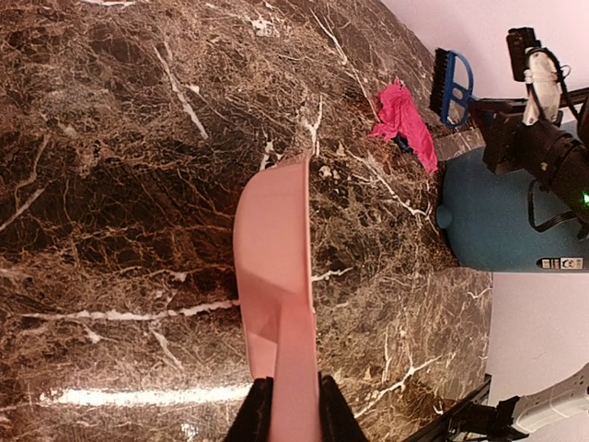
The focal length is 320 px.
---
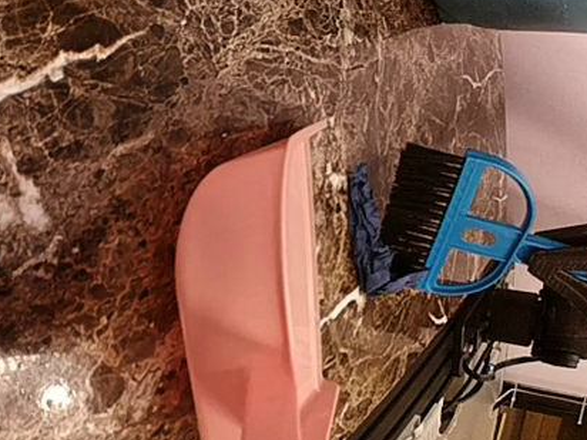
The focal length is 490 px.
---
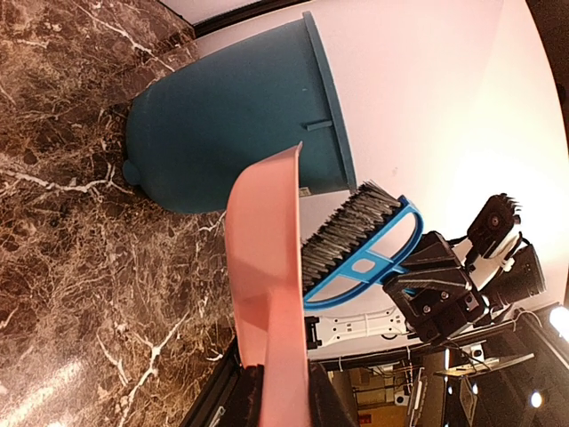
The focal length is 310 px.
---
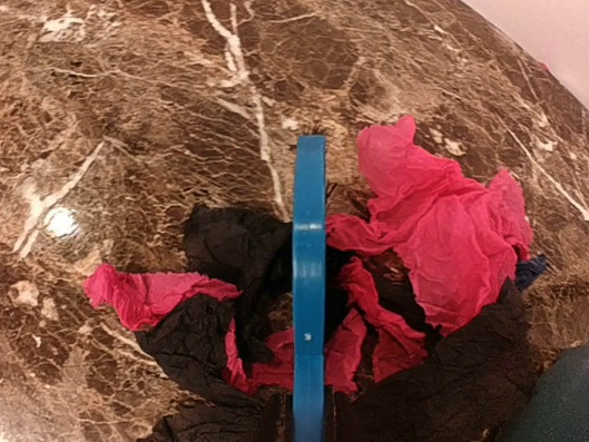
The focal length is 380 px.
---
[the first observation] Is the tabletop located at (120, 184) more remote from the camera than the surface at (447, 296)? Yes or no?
No
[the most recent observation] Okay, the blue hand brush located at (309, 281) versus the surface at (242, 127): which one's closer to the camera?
The blue hand brush located at (309, 281)
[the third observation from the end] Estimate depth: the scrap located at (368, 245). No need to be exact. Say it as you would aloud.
Two hundred seventy-five millimetres
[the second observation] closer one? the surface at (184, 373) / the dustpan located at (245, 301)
The dustpan located at (245, 301)
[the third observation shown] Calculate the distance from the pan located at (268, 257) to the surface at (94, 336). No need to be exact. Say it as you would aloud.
Two hundred forty-nine millimetres
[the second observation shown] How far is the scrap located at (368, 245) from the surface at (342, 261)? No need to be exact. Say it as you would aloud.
Twenty millimetres
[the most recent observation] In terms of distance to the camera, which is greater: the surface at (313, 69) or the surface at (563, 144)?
The surface at (563, 144)
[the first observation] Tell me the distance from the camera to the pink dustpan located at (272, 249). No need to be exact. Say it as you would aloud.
One hundred twenty-three millimetres
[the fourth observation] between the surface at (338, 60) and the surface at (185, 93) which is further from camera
The surface at (338, 60)
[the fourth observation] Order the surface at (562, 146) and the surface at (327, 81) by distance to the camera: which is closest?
The surface at (327, 81)
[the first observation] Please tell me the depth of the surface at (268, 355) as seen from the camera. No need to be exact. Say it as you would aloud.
One hundred thirty-eight millimetres
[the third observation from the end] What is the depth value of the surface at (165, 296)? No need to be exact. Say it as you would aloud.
One hundred sixty-seven millimetres
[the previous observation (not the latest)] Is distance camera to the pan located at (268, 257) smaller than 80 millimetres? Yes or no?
No
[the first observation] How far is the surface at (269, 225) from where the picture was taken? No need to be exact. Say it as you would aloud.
One hundred twenty-four millimetres
